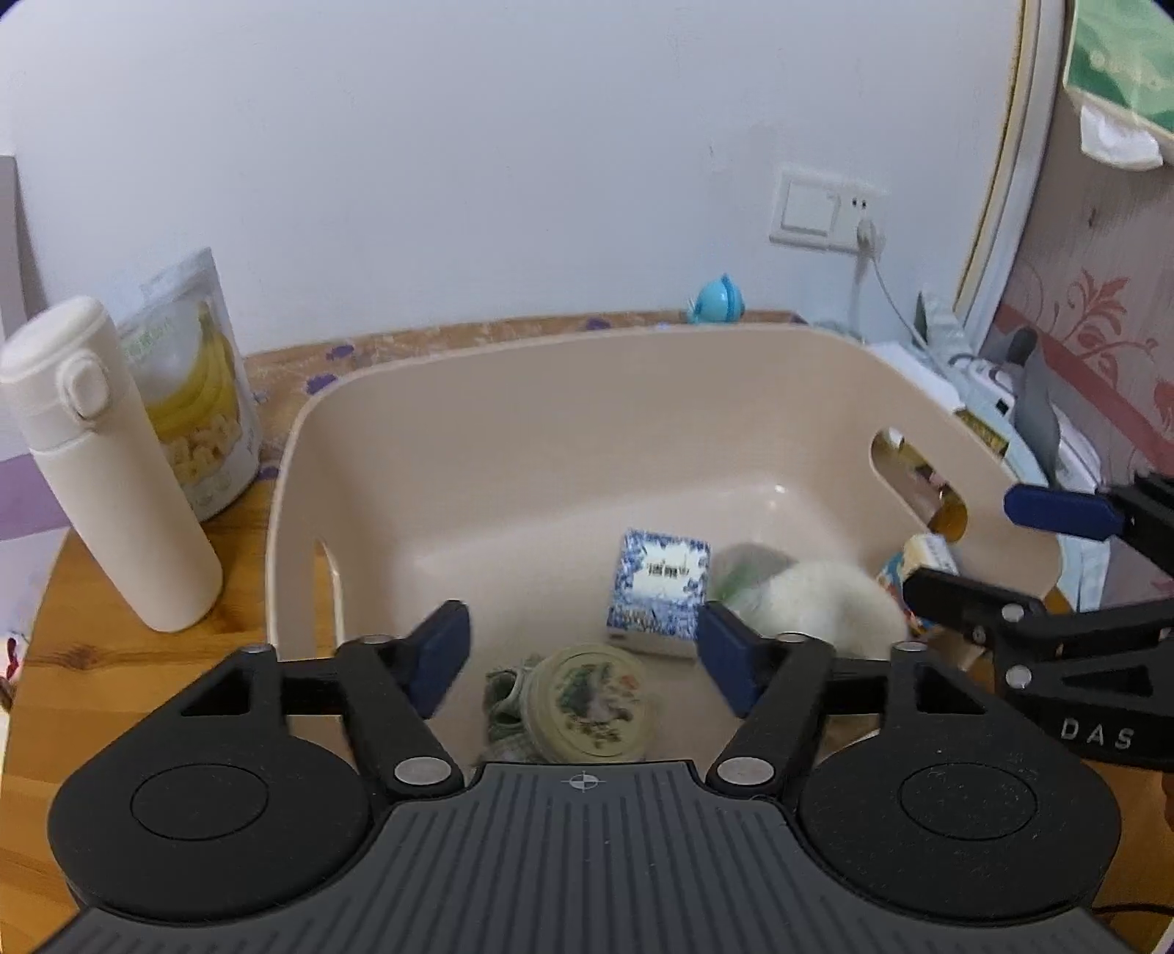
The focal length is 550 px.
- Which is closest to the camera between the banana-chip pouch and the blue toy? Reply in plain English.
- Out of the banana-chip pouch and the blue toy, closest to the camera is the banana-chip pouch.
- i wonder if the blue-and-white patterned box is wider than 2 cm
- yes
- Is it the green checked cloth or the blue-and-white patterned box that's farther from the camera? Reply in plain English.
- Between the green checked cloth and the blue-and-white patterned box, the greater distance from the camera belongs to the blue-and-white patterned box.
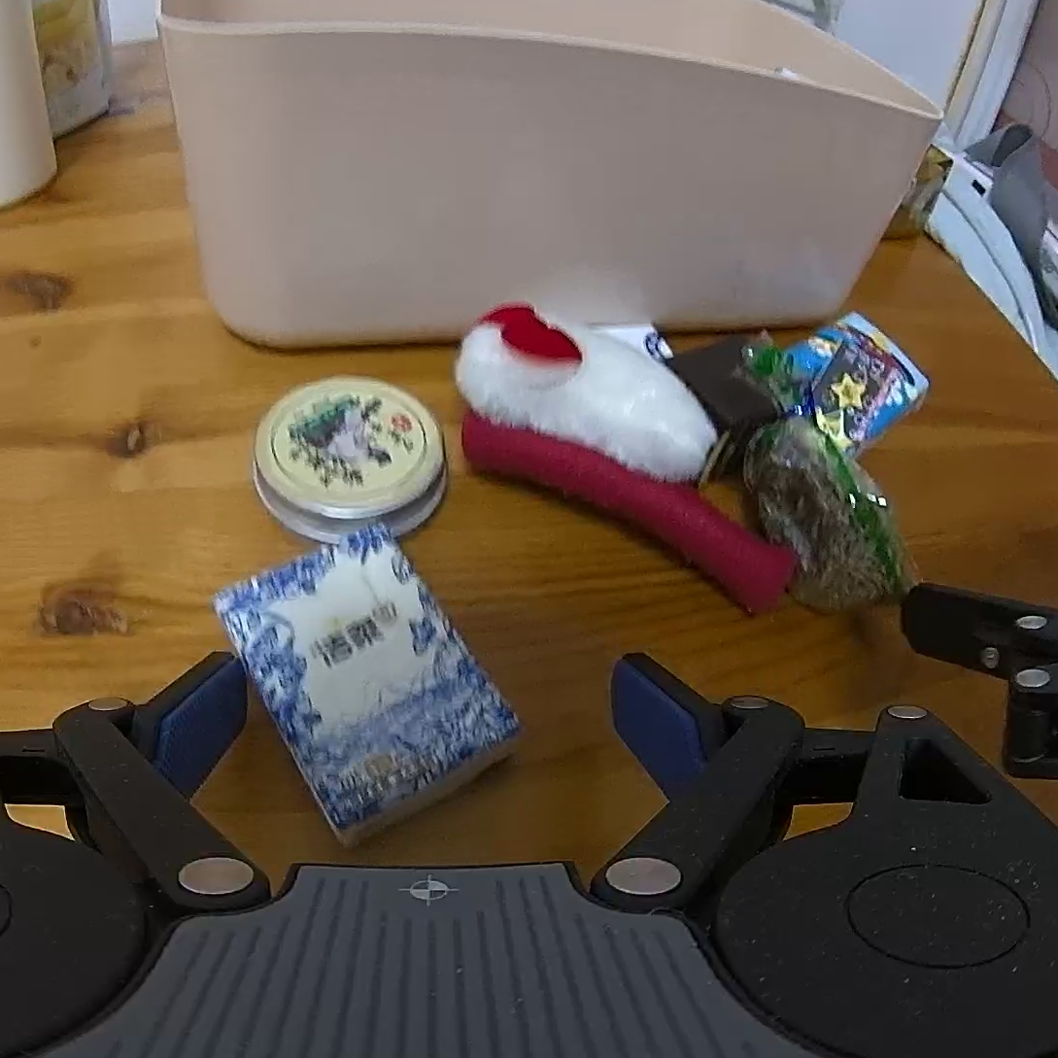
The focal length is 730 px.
- Which is closest to the camera between the beige bin and the blue-patterned box? Reply in plain English.
- Out of the beige bin and the blue-patterned box, closest to the camera is the blue-patterned box.
- i wonder if the blue-patterned box is wider than 9 cm
- no
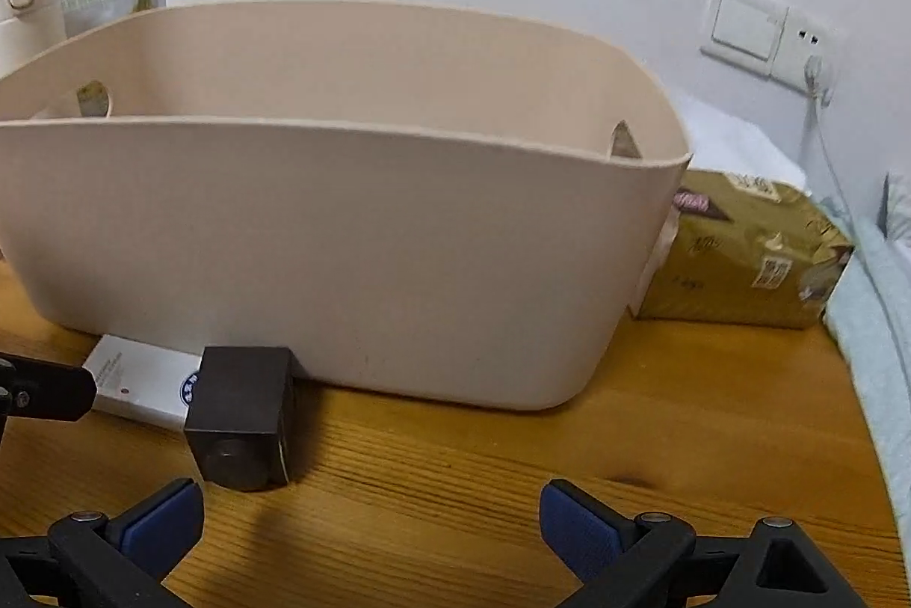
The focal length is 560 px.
- i wonder if the dark brown cube-shaped box is wider than 9 cm
- no
